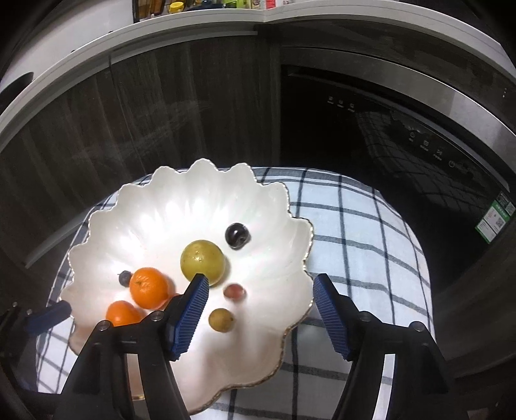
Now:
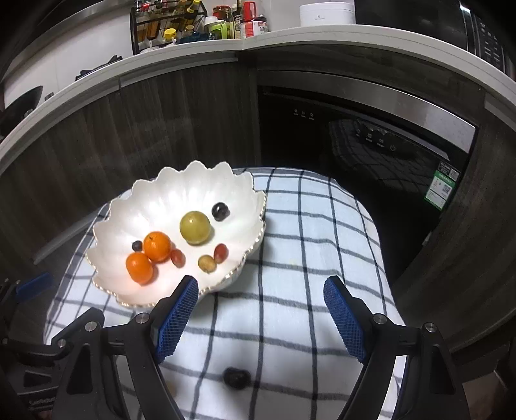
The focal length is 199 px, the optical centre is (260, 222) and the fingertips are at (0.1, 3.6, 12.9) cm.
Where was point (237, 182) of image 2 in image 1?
[261, 195]
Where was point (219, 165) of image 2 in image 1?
[235, 168]
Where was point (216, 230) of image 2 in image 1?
[233, 264]
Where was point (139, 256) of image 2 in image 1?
[124, 309]
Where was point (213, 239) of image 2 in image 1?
[229, 279]
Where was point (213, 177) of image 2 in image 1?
[226, 184]
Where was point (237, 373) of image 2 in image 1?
out of view
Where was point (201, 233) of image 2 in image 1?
[211, 274]
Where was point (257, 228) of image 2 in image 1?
[300, 282]
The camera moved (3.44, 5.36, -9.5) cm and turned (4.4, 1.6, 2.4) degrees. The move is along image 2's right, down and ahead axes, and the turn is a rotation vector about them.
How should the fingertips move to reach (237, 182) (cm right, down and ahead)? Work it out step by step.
Same point in image 1: (261, 195)
Lens distortion: small
Corrected for the turn = (261, 195) rotated by (-4.4, -1.6, -2.4) degrees = (255, 211)
Shift in y = 211 - 182 = 29 px
Pixels from centre = 211 - 222 = -11 px
Depth = (focal length * move down - pixels from centre * move ahead) / shift = (199 * 5.36 - (-11) * (-9.5)) / 29 = (1066.64 - 104.5) / 29 = 962.14 / 29 = 33.2 cm
Right of the camera ≈ -4.0 cm
Down from the camera ≈ -6.9 cm
Offset = (right, down, depth) - fingertips = (-4.0, -6.9, 33.2) - (0.1, 3.6, 12.9) = (-4.1, -10.5, 20.3) cm
Between the fingers? no
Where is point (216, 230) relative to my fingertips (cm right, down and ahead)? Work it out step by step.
Same point in image 1: (233, 264)
Lens distortion: small
Corrected for the turn = (233, 264) rotated by (-4.4, -1.6, -2.4) degrees = (229, 282)
Shift in y = 282 - 230 = 52 px
Pixels from centre = 282 - 222 = 60 px
Depth = (focal length * move down - pixels from centre * move ahead) / shift = (199 * 5.36 - 60 * (-9.5)) / 52 = (1066.64 - (-570)) / 52 = 1636.64 / 52 = 31.5 cm
Right of the camera = (x - centre x) * depth / focal length = (216 - 260) * 31.5 / 199 = -7.0 cm
Down from the camera = (y - centre y) * depth / focal length = (230 - 222) * 31.5 / 199 = 1.3 cm
Offset = (right, down, depth) - fingertips = (-7.0, 1.3, 31.5) - (0.1, 3.6, 12.9) = (-7.1, -2.3, 18.6) cm
Between the fingers? no
